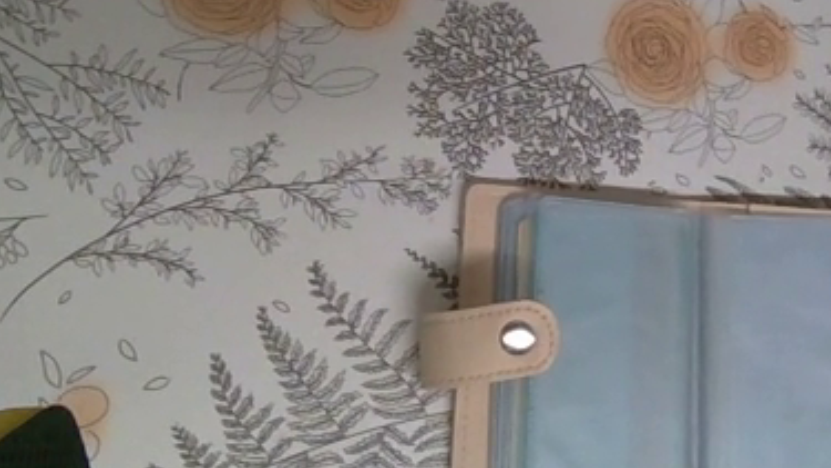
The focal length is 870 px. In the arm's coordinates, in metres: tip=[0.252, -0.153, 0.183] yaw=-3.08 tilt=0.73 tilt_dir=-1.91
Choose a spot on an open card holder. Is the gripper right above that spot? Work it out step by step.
Open card holder: at (688, 362)
Going straight down, the gripper lands at: (308, 363)
Gap right in the image ~ 0.119 m
Gap up in the image ~ -0.003 m
Image right, in the arm's axes = (cos(yaw), sin(yaw)) = (cos(-3.08), sin(-3.08)) = (-0.998, -0.062)
Image up, in the arm's axes = (-sin(yaw), cos(yaw)) = (0.062, -0.998)
Move = gap right * image right + gap up * image up = 0.119 * (-0.998, -0.062) + (-0.003) * (0.062, -0.998) = (-0.119, -0.004) m
Target = tip + move = (0.252, -0.153) + (-0.119, -0.004) = (0.133, -0.157) m
Length of the move = sqrt((-0.119)**2 + (-0.004)**2) = 0.119 m
Lined up (within 0.02 m)? 0.119 >= 0.02, so no
